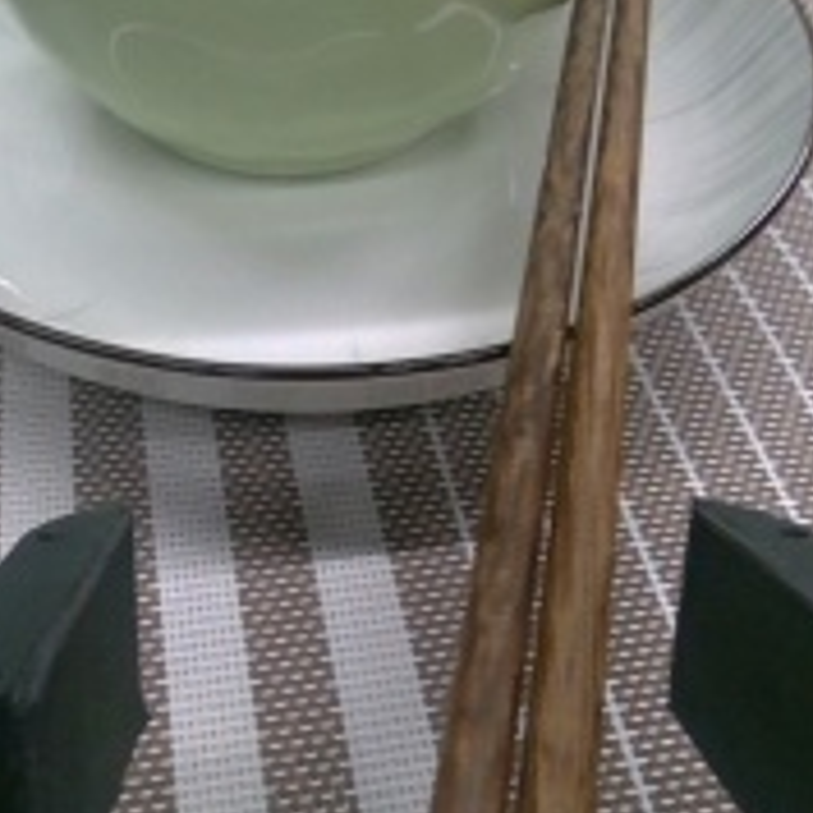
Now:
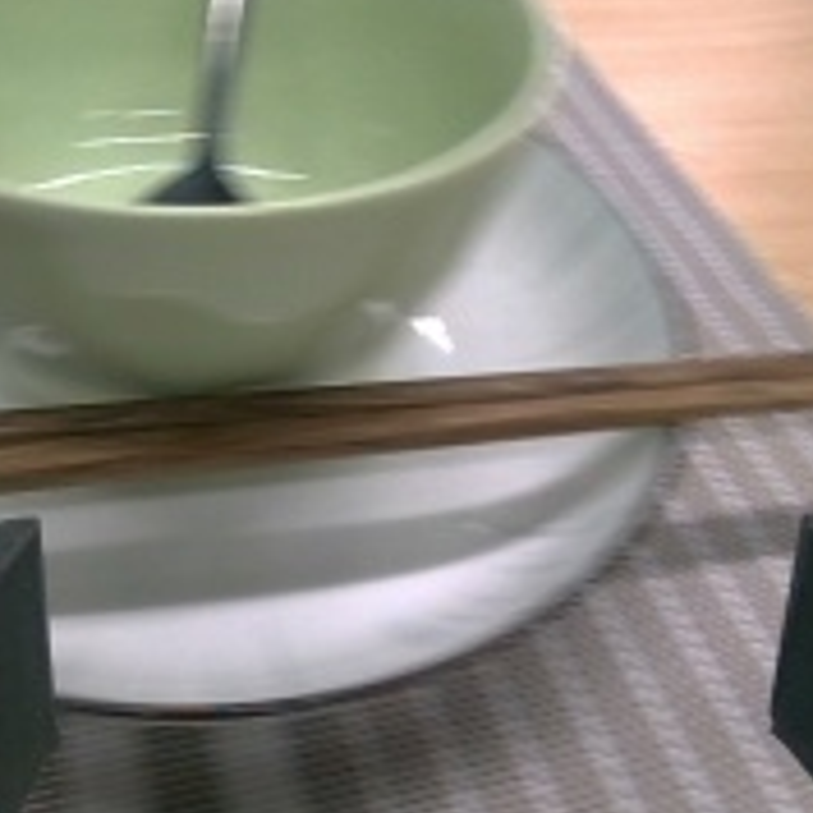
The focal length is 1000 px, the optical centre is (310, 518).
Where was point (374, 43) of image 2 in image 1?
out of view
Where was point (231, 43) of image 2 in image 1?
out of view
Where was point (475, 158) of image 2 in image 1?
out of view
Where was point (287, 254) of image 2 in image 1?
out of view
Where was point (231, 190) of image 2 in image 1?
out of view
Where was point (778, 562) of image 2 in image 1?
out of view
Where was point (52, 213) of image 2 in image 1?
out of view
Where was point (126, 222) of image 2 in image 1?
out of view
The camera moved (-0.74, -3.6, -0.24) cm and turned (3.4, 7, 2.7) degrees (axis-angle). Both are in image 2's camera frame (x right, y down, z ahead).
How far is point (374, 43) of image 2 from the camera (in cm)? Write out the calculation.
Match in image 1: out of view, so can't triangulate
Depth by eye ≈ 20.2 cm
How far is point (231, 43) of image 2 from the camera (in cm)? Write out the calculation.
Match in image 1: out of view, so can't triangulate
Depth by eye ≈ 18.9 cm
